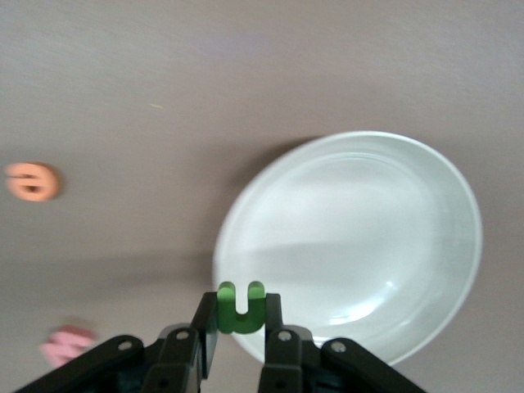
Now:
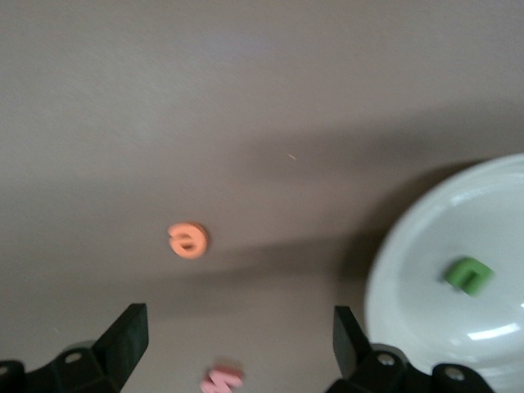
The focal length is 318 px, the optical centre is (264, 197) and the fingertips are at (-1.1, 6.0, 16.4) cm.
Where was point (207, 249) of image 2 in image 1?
[57, 194]
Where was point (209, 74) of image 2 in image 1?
out of view
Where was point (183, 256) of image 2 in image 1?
[25, 198]
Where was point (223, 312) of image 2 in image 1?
[72, 266]
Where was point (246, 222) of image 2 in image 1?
[103, 169]
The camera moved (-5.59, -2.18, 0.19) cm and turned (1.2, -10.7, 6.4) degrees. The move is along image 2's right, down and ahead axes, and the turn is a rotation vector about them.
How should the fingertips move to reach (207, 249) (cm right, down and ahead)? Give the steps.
In image 1: (57, 194)
Lens distortion: small
With the camera's turn undone = (57, 194) rotated by (-1.2, 10.7, -6.4) degrees = (134, 218)
Disparity in x = 134 − 207 = -73 px
Pixels from centre = 134 − 264 = -130 px
Depth = (focal length × move right − pixels from centre × move ahead) ÷ disparity = (318 × (-5.59) − (-130) × 0.19) ÷ (-73) = (-1777.62 − (-24.7)) ÷ (-73) = -1752.92 ÷ (-73) = 24.0 cm
Right of the camera = (x − centre x) × depth ÷ focal length = (207 − 264) × 24.0 ÷ 318 = -4.3 cm
Down from the camera = (y − centre y) × depth ÷ focal length = (249 − 197) × 24.0 ÷ 318 = 3.9 cm
Offset = (right, down, depth) − fingertips = (-4.3, 3.9, 24.0) − (-1.1, 6.0, 16.4) = (-3.2, -2.1, 7.6) cm
Between the fingers? no
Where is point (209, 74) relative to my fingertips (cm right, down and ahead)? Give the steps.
In image 1: out of view, so can't triangulate
Depth ≈ 20.5 cm
Right of the camera = (x − centre x) × depth ÷ focal length = (209 − 264) × 20.5 ÷ 318 = -3.5 cm
Down from the camera = (y − centre y) × depth ÷ focal length = (74 − 197) × 20.5 ÷ 318 = -7.9 cm
Offset = (right, down, depth) − fingertips = (-3.5, -7.9, 20.5) − (-1.1, 6.0, 16.4) = (-2.4, -13.9, 4.1) cm
Between the fingers? no
